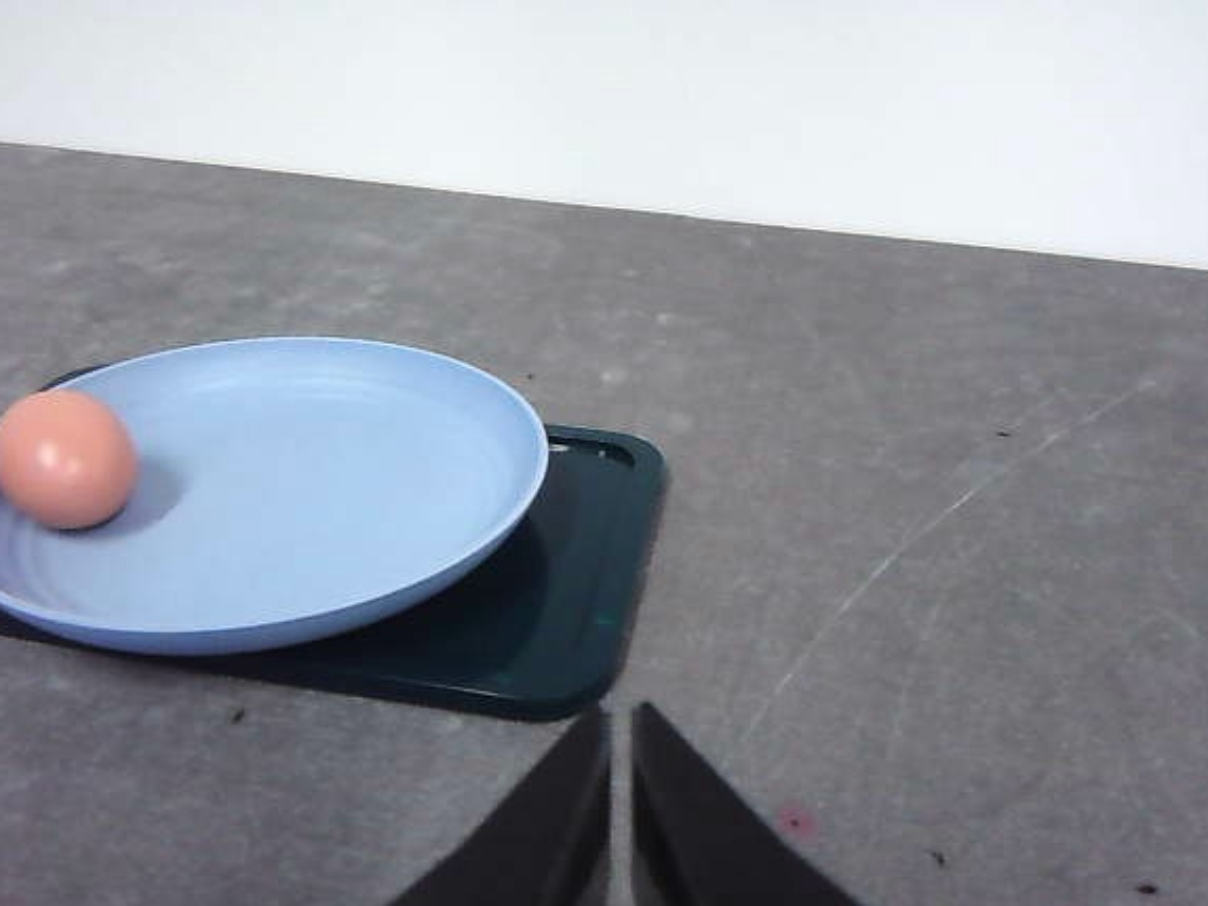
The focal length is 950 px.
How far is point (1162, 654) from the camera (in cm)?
32.0
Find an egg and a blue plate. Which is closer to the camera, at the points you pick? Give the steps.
Egg: at (62, 451), depth ≈ 30.7 cm
Blue plate: at (329, 479), depth ≈ 36.0 cm
Comparison: 30.7 < 36.0
Closer to the camera: egg
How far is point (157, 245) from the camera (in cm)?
58.0
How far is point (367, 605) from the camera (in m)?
0.268
